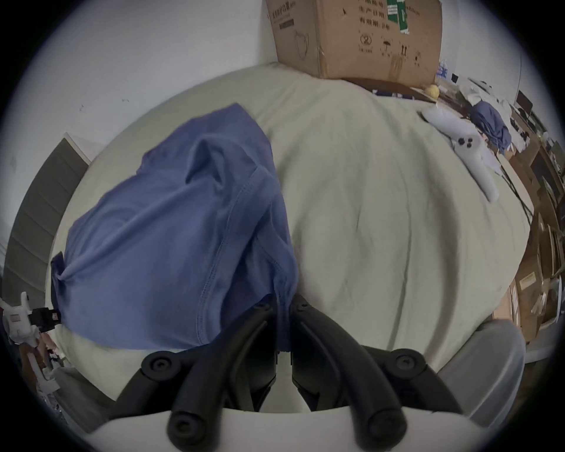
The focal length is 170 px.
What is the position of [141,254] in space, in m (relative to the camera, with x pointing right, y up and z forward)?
(-0.164, -0.033, 0.148)

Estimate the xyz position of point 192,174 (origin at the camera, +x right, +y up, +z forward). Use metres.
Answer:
(-0.114, 0.067, 0.188)

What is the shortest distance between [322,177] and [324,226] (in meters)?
0.054

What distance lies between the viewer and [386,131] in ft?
0.607

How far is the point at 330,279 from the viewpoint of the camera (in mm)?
112

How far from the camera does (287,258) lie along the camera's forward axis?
0.122m

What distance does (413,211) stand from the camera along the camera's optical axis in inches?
4.93

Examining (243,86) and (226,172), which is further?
(243,86)

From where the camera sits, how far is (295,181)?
0.157m

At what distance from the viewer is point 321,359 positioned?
5.4 centimetres

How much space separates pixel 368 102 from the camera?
0.775ft

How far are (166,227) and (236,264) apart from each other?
0.101m

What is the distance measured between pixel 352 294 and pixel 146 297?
0.192 m

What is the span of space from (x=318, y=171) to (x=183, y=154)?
0.202 meters

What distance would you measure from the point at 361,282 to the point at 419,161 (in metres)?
0.173

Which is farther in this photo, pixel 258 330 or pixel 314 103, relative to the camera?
pixel 314 103

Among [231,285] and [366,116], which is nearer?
[231,285]

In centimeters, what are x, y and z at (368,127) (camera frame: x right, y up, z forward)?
(12.2, 14.0, 19.1)

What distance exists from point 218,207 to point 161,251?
0.264 ft

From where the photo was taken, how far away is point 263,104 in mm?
265

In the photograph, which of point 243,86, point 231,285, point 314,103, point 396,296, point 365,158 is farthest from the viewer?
point 243,86

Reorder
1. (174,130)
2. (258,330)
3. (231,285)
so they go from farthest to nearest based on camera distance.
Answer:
1. (174,130)
2. (231,285)
3. (258,330)

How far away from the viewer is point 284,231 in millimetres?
134
